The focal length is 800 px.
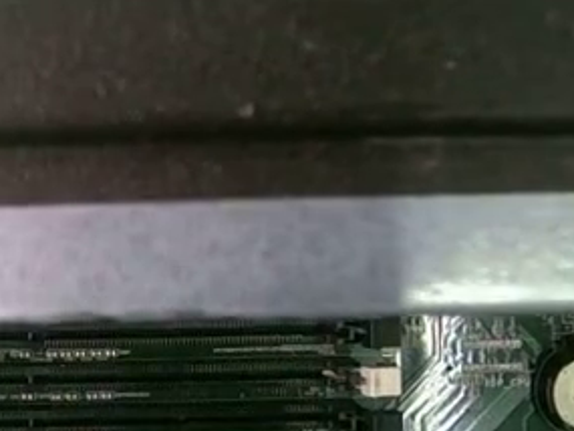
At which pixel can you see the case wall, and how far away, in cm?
(158, 99), 4.3 cm

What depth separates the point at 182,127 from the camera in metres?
0.043

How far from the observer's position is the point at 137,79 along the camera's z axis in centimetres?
4.3

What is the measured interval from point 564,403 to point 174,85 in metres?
0.178

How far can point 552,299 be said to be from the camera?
0.048 m

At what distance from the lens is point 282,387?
7.54 inches

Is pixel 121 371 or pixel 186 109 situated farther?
pixel 121 371

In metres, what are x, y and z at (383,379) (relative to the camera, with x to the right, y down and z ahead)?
(0.021, 0.036, 0.179)

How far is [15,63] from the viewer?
4.2cm

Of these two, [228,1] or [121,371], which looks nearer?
[228,1]

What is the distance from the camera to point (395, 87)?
45 mm

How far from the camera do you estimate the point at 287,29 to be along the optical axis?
44 mm

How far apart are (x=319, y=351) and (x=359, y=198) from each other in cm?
15.2

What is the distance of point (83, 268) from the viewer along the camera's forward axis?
0.142 feet

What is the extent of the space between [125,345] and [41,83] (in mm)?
151

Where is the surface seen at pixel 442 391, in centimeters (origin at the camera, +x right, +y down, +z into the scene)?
(3.7, 4.3, 20.0)
